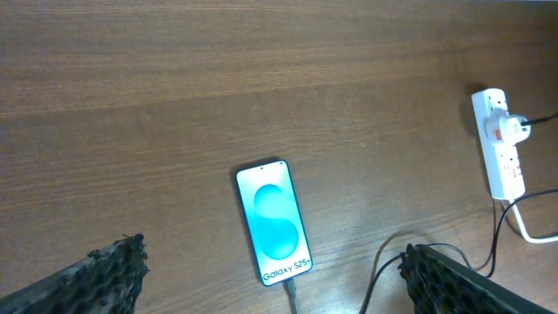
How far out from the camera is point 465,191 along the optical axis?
0.512m

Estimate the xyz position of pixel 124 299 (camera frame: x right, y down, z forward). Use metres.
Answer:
(-0.050, 0.045, 0.090)

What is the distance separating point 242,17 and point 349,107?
21.0 cm

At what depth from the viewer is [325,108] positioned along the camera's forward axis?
43.8cm

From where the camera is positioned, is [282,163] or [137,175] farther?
[282,163]

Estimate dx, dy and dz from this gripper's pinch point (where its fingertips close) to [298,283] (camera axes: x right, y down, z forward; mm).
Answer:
(28, 141, 299)

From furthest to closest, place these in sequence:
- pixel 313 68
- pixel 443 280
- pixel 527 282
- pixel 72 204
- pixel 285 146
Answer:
pixel 527 282 → pixel 313 68 → pixel 285 146 → pixel 72 204 → pixel 443 280

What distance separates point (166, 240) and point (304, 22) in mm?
374

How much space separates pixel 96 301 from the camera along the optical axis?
0.258 ft

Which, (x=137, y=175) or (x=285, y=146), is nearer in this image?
(x=137, y=175)

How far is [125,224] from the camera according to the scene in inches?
13.17

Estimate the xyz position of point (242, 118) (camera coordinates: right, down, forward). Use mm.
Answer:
(-51, -55, 394)

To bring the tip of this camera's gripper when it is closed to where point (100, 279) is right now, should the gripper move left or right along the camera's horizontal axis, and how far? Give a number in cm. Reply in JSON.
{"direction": "left", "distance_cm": 4.9}

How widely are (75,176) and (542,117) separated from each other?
863 millimetres

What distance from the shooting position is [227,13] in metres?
0.404

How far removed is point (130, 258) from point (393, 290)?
0.452 m

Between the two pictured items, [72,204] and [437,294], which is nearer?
[437,294]

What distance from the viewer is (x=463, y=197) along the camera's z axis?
0.509 metres

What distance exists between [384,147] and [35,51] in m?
0.487

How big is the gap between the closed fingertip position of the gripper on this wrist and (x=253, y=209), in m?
0.286

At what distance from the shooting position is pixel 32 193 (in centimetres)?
30.9

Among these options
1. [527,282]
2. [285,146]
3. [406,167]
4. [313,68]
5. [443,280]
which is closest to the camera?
[443,280]

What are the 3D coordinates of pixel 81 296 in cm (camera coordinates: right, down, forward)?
(-5.0, 3.5, 7.1)

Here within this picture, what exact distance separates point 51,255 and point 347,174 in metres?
0.388

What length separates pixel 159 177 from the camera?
35.2cm

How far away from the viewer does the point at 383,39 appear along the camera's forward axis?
49.0 cm

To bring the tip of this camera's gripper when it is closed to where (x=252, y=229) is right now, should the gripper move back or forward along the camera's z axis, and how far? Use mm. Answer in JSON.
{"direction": "forward", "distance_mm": 279}
